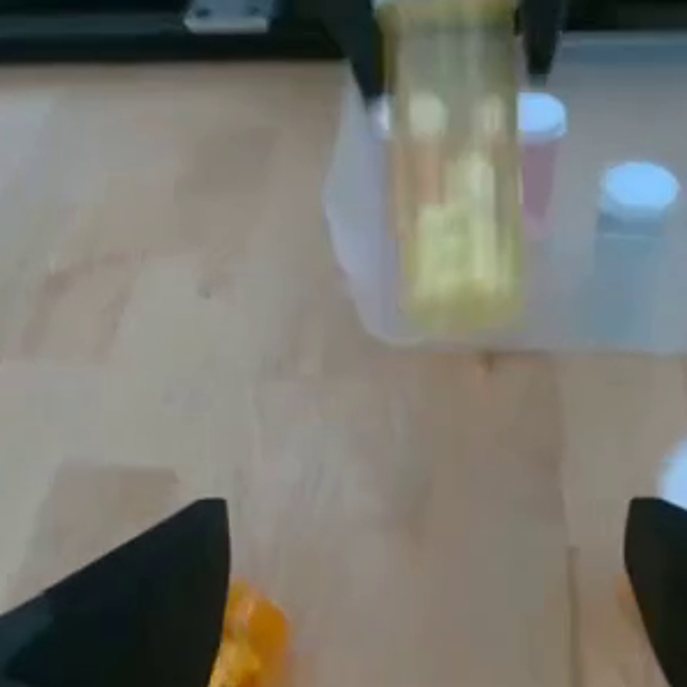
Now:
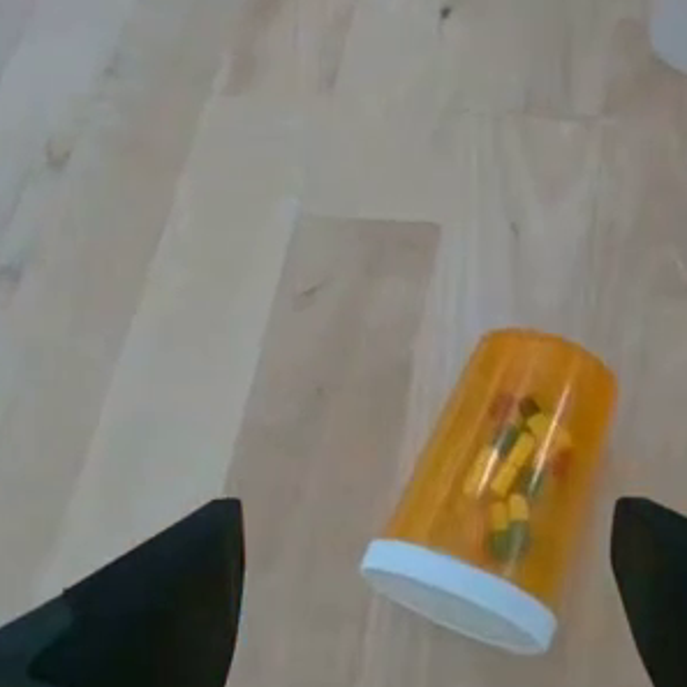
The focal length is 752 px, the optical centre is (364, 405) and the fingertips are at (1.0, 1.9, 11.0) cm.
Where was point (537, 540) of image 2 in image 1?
out of view
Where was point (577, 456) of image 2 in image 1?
[260, 677]
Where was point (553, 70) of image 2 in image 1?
[287, 339]
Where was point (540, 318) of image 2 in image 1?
[256, 549]
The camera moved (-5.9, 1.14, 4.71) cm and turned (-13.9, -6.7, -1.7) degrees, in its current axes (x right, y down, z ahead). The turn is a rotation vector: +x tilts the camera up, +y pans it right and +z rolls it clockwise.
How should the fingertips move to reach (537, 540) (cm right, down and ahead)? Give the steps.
Same point in image 1: out of view, so can't triangulate
Estimated depth ≈ 16.4 cm
Right of the camera = (x - centre x) × depth / focal length = (537 - 364) × 16.4 / 752 = 3.8 cm
Down from the camera = (y - centre y) × depth / focal length = (540 - 405) × 16.4 / 752 = 2.9 cm
From the fingertips = (right, down, depth) - fingertips = (3.8, 2.9, 16.4) - (1.0, 1.9, 11.0) = (2.8, 1.0, 5.4) cm
Would closing now pinch that exact spot? no
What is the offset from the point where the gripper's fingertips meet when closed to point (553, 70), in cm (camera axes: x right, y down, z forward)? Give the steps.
Same point in image 1: (287, 339)
Lens distortion: small
With the camera's turn undone = (287, 339) rotated by (13.9, 6.7, 1.7) degrees = (379, 147)
Disparity in x = 379 - 553 = -174 px
Pixels from centre = 379 - 364 = 15 px
Depth = (focal length × move right - pixels from centre × move ahead) / disparity = (752 × (-5.9) - 15 × 4.71) / (-174) = (-4436.8 - 70.65) / (-174) = -4507.45 / (-174) = 25.9 cm
Right of the camera = (x - centre x) × depth / focal length = (553 - 364) × 25.9 / 752 = 6.5 cm
Down from the camera = (y - centre y) × depth / focal length = (70 - 405) × 25.9 / 752 = -11.5 cm
From the fingertips = (right, down, depth) - fingertips = (6.5, -11.5, 25.9) - (1.0, 1.9, 11.0) = (5.5, -13.4, 14.9) cm
Would closing now pinch that exact spot? no
